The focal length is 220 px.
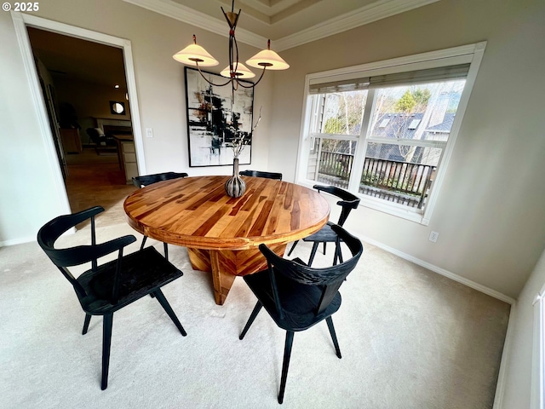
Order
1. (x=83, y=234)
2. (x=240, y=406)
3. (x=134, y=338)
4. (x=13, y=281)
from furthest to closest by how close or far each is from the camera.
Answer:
(x=83, y=234)
(x=13, y=281)
(x=134, y=338)
(x=240, y=406)

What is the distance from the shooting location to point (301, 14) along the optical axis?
255 cm

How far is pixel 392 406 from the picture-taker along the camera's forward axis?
1116mm

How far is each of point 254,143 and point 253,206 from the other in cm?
247

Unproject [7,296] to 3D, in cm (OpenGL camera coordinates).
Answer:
(-201, -70, -164)

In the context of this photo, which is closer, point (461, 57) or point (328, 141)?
point (461, 57)

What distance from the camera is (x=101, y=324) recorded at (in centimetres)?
147

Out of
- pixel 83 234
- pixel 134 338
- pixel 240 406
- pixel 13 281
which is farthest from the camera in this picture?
pixel 83 234

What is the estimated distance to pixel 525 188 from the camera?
5.67ft

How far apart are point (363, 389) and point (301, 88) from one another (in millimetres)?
3399

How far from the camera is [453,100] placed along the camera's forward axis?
2.04m

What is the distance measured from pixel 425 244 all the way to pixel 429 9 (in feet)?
7.36

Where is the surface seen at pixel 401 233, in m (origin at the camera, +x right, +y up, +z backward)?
(1.49, -0.34, -2.49)

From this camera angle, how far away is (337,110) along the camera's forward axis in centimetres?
301

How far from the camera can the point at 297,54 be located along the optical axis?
313 cm

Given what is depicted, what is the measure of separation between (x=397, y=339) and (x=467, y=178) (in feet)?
5.17

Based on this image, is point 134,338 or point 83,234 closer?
point 134,338

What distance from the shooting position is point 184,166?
3.12 m

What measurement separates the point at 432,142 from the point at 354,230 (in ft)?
4.34

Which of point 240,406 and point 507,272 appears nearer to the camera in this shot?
point 240,406

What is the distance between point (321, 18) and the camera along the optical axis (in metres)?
2.57

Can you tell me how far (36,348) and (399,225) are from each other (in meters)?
3.18

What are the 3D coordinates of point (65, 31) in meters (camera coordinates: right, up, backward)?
(-1.98, 1.66, -2.06)
